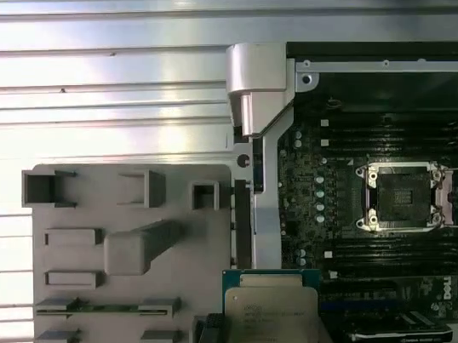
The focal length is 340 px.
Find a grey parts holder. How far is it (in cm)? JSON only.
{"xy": [127, 292], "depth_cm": 37.2}
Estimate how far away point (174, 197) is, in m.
0.372
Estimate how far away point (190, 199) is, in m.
0.335
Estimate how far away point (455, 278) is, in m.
0.369
